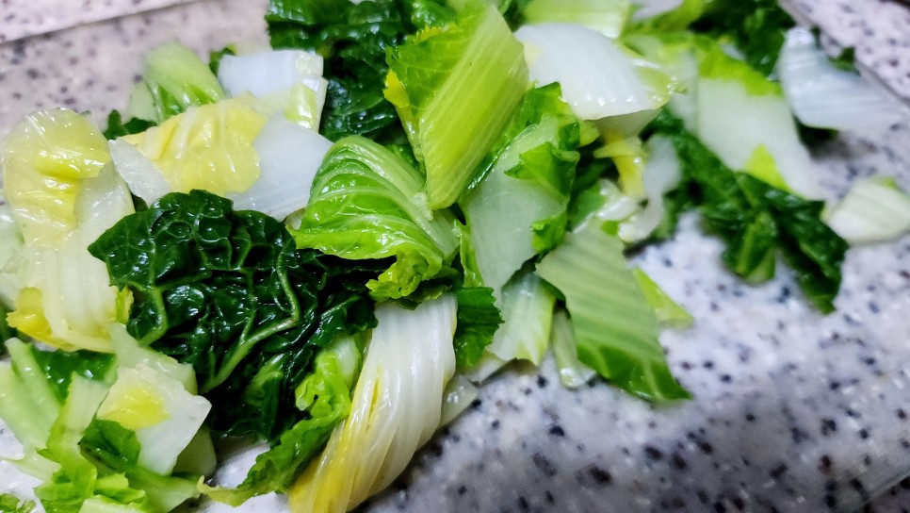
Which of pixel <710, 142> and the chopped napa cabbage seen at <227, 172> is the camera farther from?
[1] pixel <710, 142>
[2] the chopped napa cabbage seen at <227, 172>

[1] pixel <710, 142>

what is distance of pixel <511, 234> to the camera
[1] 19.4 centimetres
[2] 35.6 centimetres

[1] 19.4 centimetres

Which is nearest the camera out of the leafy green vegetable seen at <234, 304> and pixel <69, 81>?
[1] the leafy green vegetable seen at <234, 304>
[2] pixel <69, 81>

[1] the leafy green vegetable seen at <234, 304>

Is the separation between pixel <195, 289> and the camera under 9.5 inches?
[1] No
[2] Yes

[2] Yes

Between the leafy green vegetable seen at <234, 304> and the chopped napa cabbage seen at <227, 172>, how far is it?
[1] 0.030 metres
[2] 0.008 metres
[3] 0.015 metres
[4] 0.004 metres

[1] 0.030 metres

